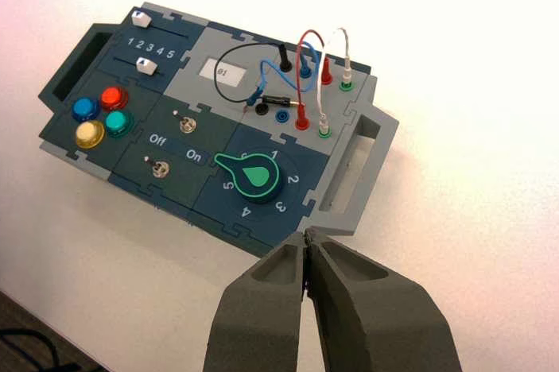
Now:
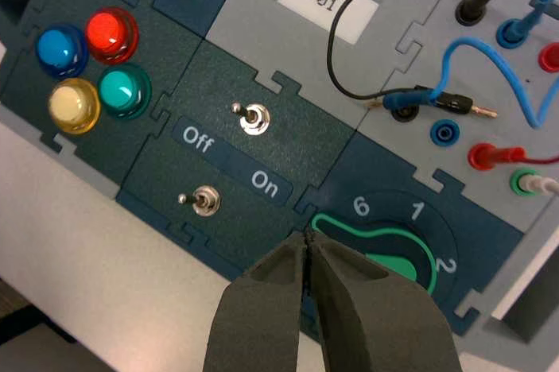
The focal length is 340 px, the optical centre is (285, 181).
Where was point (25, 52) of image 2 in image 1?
[64, 113]
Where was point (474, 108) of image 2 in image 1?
[292, 102]
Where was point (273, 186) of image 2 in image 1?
[198, 156]
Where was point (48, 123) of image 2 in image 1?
[72, 145]
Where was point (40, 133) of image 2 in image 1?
[66, 152]
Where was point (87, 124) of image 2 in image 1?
[96, 141]
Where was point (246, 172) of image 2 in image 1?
[183, 151]
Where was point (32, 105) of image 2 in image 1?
[64, 138]
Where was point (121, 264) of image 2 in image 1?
[103, 263]
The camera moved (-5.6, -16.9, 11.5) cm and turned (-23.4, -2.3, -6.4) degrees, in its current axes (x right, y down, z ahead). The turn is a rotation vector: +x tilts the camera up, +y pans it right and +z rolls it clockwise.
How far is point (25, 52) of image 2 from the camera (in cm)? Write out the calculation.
Same point in image 1: (64, 113)
Lens distortion: small
With the camera's turn undone = (64, 113) rotated by (23.4, 2.3, 6.4) degrees = (59, -80)
Parallax in y = -80 - 52 = -132 px
Pixels from centre = -80 - 181 = -261 px
Depth = (focal length * move down - pixels from centre * move ahead) / parallax = (340 * (-16.9) - (-261) * 11.5) / (-132) = (-5746 - (-3001.5)) / (-132) = -2744.5 / (-132) = 20.8 cm
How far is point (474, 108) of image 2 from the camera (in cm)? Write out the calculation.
Same point in image 1: (292, 102)
Lens distortion: small
With the camera's turn undone = (292, 102) rotated by (23.4, 2.3, 6.4) degrees = (328, -68)
Parallax in y = -68 - 108 = -176 px
Pixels from centre = -68 - 181 = -249 px
Depth = (focal length * move down - pixels from centre * move ahead) / parallax = (340 * (-16.9) - (-249) * 11.5) / (-176) = (-5746 - (-2863.5)) / (-176) = -2882.5 / (-176) = 16.4 cm
